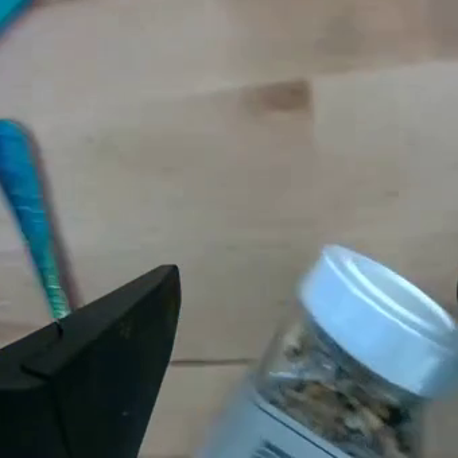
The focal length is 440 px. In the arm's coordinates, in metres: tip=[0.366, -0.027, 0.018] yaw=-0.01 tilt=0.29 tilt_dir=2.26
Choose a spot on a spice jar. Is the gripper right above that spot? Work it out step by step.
Spice jar: at (367, 354)
Going straight down, the gripper lands at: (339, 263)
Gap right in the image: about 0.009 m
Gap up in the image: about -0.012 m
Image right, in the arm's axes = (cos(yaw), sin(yaw)) = (cos(-0.01), sin(-0.01)) = (1.000, -0.010)
Image up, in the arm's axes = (-sin(yaw), cos(yaw)) = (0.010, 1.000)
Move = gap right * image right + gap up * image up = 0.009 * (1.000, -0.010) + (-0.012) * (0.010, 1.000) = (0.009, -0.012) m
New position = tip + move = (0.366, -0.027) + (0.009, -0.012) = (0.375, -0.039) m
Distance to move = sqrt(0.009^2 + (-0.012)^2) = 0.015 m
Lined up (within 0.02 m)? 0.015 < 0.02, so yes
